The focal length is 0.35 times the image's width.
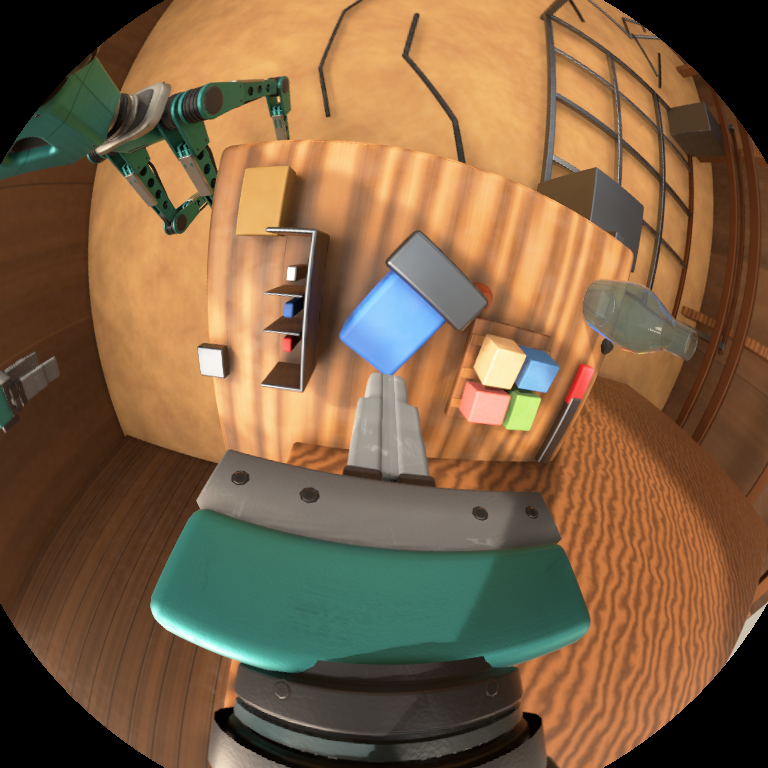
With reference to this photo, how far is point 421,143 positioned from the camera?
76.7 cm

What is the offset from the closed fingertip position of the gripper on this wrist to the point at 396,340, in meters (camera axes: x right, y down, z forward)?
(0.014, -0.054, 0.135)

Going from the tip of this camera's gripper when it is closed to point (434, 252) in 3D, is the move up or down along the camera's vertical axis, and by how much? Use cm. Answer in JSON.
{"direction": "up", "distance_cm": 13.4}

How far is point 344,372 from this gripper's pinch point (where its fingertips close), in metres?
0.236

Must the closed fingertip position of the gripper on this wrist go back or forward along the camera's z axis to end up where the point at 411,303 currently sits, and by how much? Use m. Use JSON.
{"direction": "forward", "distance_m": 0.117}

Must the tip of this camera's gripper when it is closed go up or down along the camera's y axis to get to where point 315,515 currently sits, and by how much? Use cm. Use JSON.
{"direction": "down", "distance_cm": 2.2}

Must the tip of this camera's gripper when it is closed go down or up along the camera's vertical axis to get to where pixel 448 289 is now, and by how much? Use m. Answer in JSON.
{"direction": "up", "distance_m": 0.102}

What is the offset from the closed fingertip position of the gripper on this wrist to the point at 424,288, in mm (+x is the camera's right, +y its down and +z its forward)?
(40, -101, 97)

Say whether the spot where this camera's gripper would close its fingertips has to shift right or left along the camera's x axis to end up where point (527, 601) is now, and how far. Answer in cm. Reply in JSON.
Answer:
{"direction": "right", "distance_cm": 3.1}

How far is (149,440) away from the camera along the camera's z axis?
1434mm

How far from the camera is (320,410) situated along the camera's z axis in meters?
0.410

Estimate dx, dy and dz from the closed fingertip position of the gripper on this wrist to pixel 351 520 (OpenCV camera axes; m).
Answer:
(-0.007, 0.024, -0.100)

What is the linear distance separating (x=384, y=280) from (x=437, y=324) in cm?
7.5

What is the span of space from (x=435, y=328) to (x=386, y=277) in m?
0.079

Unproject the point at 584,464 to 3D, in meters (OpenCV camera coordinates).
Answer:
(0.481, 0.193, 0.493)

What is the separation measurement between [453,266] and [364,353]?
13.4 cm

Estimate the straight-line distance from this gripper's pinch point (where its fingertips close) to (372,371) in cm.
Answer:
23.1

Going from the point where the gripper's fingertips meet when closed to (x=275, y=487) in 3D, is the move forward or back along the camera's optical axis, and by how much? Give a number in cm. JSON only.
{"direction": "back", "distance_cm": 9.7}

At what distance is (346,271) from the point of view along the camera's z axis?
316 millimetres

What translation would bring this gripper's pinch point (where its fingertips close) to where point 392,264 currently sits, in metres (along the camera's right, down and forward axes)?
(0.009, -0.122, 0.086)
